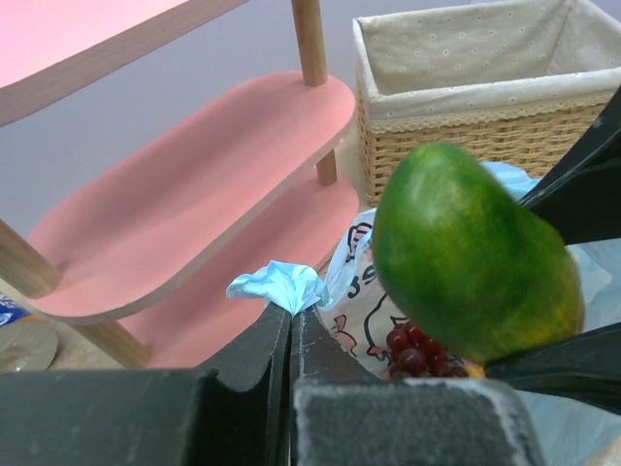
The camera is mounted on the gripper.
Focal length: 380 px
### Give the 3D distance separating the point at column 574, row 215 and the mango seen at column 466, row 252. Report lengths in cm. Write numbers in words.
seven centimetres

